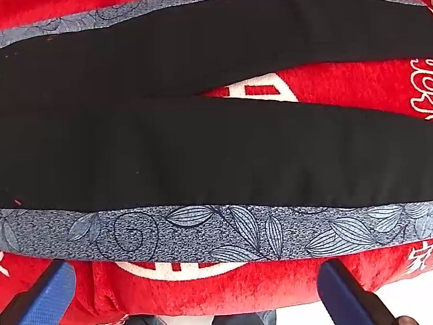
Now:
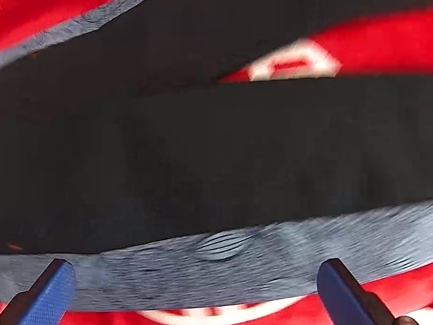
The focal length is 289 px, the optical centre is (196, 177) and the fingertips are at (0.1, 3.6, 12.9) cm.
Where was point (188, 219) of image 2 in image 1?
[168, 193]
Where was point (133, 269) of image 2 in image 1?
[120, 227]
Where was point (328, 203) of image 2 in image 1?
[273, 196]
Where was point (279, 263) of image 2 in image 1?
[231, 234]
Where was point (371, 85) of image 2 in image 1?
[333, 112]
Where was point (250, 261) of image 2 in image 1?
[210, 230]
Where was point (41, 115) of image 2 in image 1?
[53, 95]
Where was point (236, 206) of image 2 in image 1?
[205, 188]
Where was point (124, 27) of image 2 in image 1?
[132, 30]
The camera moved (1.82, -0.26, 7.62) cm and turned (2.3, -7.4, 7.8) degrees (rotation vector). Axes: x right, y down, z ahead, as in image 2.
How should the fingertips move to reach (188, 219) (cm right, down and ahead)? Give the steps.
In image 1: (168, 193)
Lens distortion: small
Corrected for the turn = (168, 193) rotated by (-2.3, 7.4, -7.8) degrees = (208, 206)
Shift in x = 208 - 188 = 20 px
Pixels from centre = 208 - 196 = 12 px
Depth = (focal length * move right - pixels from centre * move ahead) / shift = (289 * 1.82 - 12 * 7.62) / 20 = (525.98 - 91.44) / 20 = 434.54 / 20 = 21.7 cm
Right of the camera = (x - centre x) * depth / focal length = (188 - 196) * 21.7 / 289 = -0.6 cm
Down from the camera = (y - centre y) * depth / focal length = (219 - 177) * 21.7 / 289 = 3.2 cm
From the fingertips = (right, down, depth) - fingertips = (-0.6, 3.2, 21.7) - (0.1, 3.6, 12.9) = (-0.7, -0.4, 8.8) cm
Between the fingers? no
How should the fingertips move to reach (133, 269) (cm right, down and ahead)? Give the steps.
In image 1: (120, 227)
Lens distortion: small
Corrected for the turn = (120, 227) rotated by (-2.3, 7.4, -7.8) degrees = (166, 245)
Shift in x = 166 - 133 = 33 px
Pixels from centre = 166 - 196 = -30 px
Depth = (focal length * move right - pixels from centre * move ahead) / shift = (289 * 1.82 - (-30) * 7.62) / 33 = (525.98 - (-228.6)) / 33 = 754.58 / 33 = 22.9 cm
Right of the camera ≈ -5.3 cm
Down from the camera ≈ 7.7 cm
From the fingertips = (right, down, depth) - fingertips = (-5.3, 7.7, 22.9) - (0.1, 3.6, 12.9) = (-5.4, 4.1, 10.0) cm
Between the fingers? no
